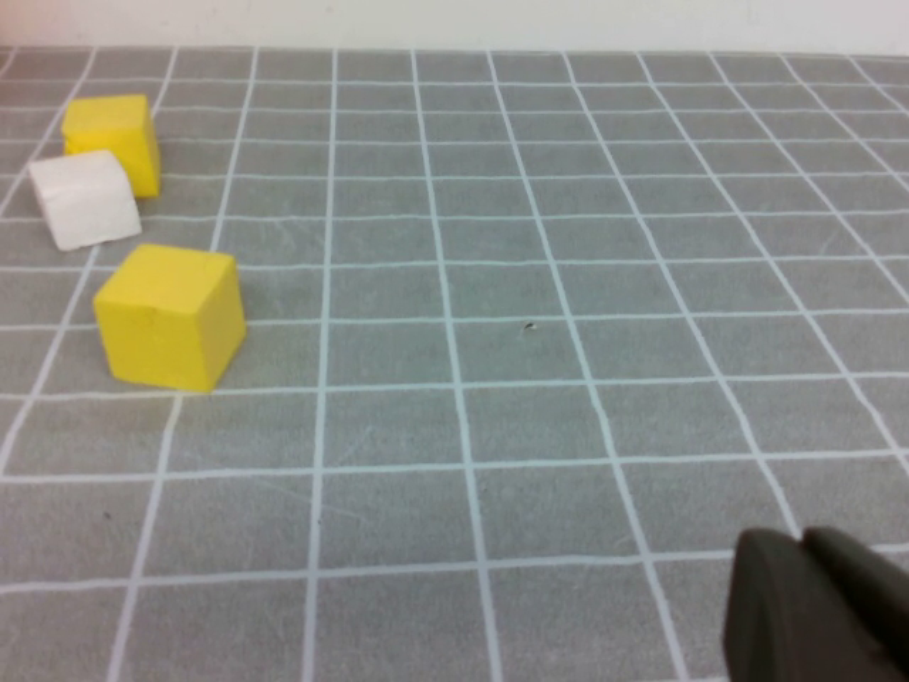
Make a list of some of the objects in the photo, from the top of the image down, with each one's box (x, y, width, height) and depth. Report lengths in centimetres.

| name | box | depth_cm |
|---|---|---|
| yellow cube | [62, 95, 98, 102] | 38.1 |
| white cube | [28, 151, 113, 100] | 36.1 |
| yellow cube | [94, 244, 152, 147] | 28.1 |

